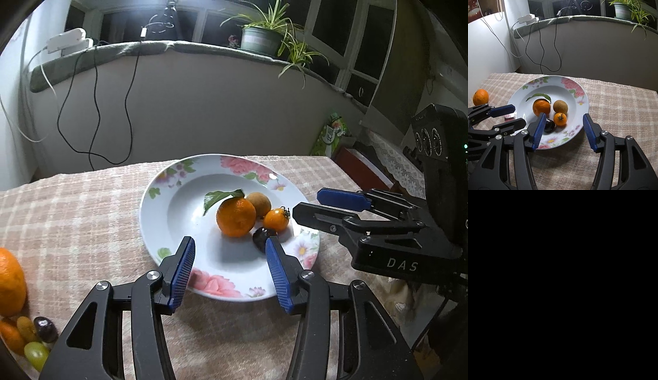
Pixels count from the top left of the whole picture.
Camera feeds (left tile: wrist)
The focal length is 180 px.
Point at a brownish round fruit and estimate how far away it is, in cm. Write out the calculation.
Location: (260, 203)
Opposite edges: (253, 192), (266, 214)
Span in the image = sqrt((266 - 253)^2 + (214 - 192)^2) = 26 px
Actual span ≈ 2.7 cm
Distance from the camera = focal length * actual span / span in the image = 180 * 2.7 / 26 = 18.7 cm
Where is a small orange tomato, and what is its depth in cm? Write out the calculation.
Location: (275, 219)
Opposite edges: (272, 230), (280, 207)
Span in the image = sqrt((280 - 272)^2 + (230 - 207)^2) = 24 px
Actual span ≈ 2.5 cm
Distance from the camera = focal length * actual span / span in the image = 180 * 2.5 / 24 = 18.8 cm
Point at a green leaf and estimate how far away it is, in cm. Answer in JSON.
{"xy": [218, 197], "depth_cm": 15.6}
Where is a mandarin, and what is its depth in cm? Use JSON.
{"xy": [235, 216], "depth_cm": 15.4}
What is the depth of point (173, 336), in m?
0.099
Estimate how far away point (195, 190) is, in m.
0.198
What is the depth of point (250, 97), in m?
0.509
